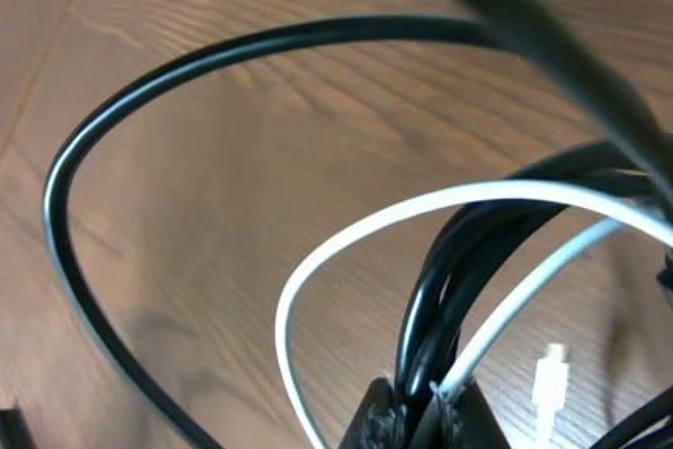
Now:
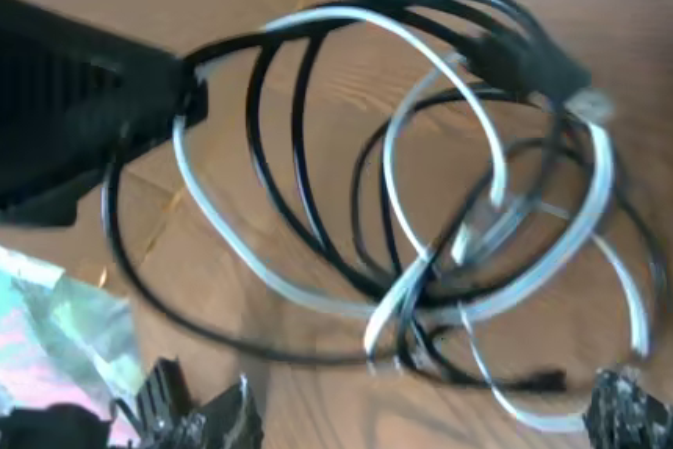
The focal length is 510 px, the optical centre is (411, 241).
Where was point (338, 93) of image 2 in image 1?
[172, 42]
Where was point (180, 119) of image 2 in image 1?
moved
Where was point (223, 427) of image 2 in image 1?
on the gripper
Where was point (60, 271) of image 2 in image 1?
out of view
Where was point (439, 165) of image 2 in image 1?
[315, 160]
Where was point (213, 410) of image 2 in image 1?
on the gripper
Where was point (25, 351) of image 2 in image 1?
out of view
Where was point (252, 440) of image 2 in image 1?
on the gripper
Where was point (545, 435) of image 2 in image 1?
out of view
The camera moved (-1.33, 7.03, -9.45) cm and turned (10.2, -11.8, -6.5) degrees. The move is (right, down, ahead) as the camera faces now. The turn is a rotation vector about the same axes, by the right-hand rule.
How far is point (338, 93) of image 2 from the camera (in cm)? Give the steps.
In image 1: (172, 42)
Lens distortion: small
With the camera's turn undone = (172, 42) rotated by (-10.2, 11.8, 6.5) degrees = (315, 133)
Shift in y = 133 - 93 = 40 px
Pixels from centre = 133 - 241 = -108 px
Depth = (focal length × move down - pixels from centre × move ahead) / shift = (510 × 7.03 - (-108) × (-9.45)) / 40 = (3585.3 - 1020.6) / 40 = 2564.7 / 40 = 64.1 cm
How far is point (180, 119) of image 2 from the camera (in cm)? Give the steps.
In image 1: it moved, so can't triangulate
Estimated depth ≈ 14.6 cm
